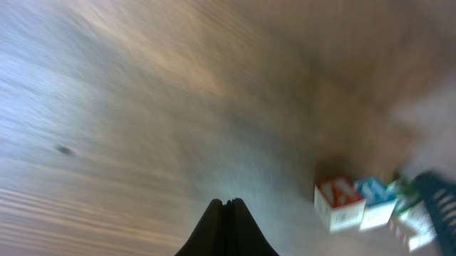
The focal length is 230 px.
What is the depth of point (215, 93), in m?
0.142
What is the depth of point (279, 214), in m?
0.221
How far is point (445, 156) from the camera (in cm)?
22.0
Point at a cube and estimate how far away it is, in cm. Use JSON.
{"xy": [339, 203], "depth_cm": 19.1}
